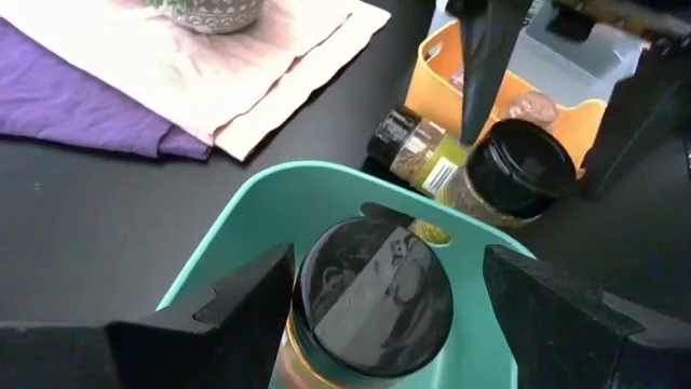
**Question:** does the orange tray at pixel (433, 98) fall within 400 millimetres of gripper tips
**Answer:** Yes.

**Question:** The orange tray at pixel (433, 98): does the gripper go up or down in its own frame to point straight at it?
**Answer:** Up.

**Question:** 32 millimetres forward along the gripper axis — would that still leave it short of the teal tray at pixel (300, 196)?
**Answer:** Yes.

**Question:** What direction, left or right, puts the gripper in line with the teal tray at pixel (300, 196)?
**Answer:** Left.

